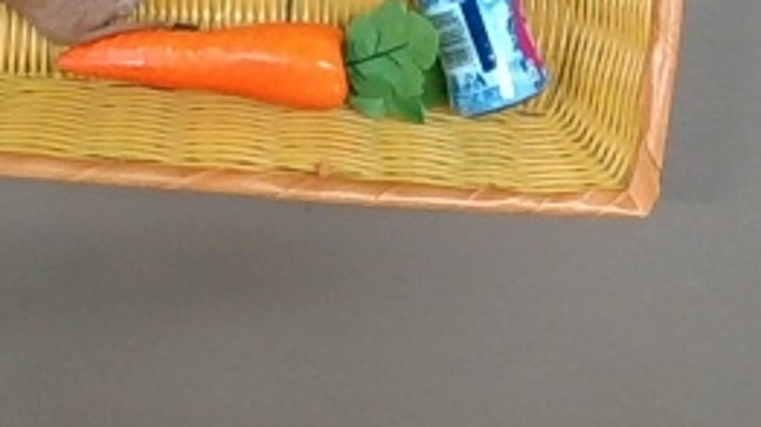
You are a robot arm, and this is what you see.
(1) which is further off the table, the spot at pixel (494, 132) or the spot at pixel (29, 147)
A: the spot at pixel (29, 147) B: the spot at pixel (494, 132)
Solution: A
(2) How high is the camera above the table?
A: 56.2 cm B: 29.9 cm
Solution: A
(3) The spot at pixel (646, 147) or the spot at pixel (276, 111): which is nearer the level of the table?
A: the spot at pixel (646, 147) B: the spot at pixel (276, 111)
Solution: B
